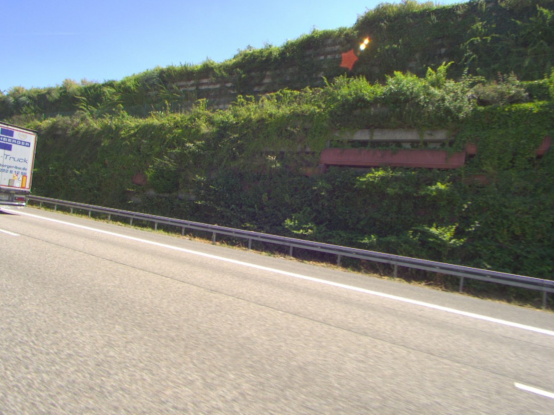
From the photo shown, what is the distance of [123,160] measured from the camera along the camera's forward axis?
24.4 m

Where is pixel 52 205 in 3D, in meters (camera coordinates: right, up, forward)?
(-17.21, 0.11, 25.32)

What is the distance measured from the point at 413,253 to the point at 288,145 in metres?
8.29

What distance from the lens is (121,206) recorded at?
22.8 meters

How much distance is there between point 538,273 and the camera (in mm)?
11789

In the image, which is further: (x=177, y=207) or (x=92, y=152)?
(x=92, y=152)

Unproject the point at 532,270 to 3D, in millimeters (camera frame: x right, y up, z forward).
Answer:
(8568, -2066, 11888)

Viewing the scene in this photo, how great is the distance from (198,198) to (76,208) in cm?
813

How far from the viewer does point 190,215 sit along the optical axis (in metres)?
19.4

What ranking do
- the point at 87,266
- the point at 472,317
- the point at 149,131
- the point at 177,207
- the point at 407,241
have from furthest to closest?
the point at 149,131, the point at 177,207, the point at 407,241, the point at 472,317, the point at 87,266

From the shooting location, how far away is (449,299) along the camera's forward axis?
9.03m

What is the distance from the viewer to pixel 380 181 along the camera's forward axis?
14.6 meters

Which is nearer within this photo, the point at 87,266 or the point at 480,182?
the point at 87,266

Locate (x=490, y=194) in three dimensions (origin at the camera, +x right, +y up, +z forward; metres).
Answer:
(8.04, 0.47, 13.36)

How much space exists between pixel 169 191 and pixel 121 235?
7829mm

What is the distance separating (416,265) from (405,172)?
4.71m

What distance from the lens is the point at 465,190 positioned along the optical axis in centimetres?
1370

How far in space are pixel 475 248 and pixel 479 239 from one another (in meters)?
0.70

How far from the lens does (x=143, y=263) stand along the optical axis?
816cm

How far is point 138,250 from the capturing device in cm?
1014

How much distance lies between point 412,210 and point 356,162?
3477mm

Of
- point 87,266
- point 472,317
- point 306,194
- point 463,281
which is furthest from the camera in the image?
point 306,194

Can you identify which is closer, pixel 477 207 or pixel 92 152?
pixel 477 207
